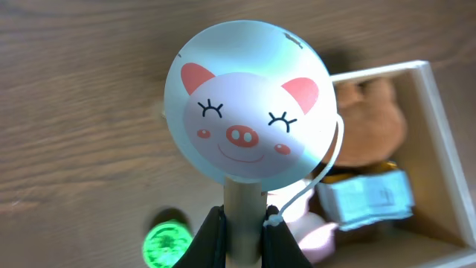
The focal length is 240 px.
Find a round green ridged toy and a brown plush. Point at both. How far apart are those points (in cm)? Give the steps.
Round green ridged toy: at (169, 237), depth ≈ 25.7 cm
Brown plush: at (367, 108), depth ≈ 23.7 cm
Difference in the image plane ≈ 24.3 cm
Depth difference = 25.7 − 23.7 = 2.0 cm
Straight-line distance = √(difference in the image plane² + depth difference²) = √(24.3² + 2.0²) = 24.4 cm
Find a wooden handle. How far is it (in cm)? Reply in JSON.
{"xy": [245, 197], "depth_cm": 7.9}
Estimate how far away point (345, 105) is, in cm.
24.3
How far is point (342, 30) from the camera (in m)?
0.339
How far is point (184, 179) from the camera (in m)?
0.291
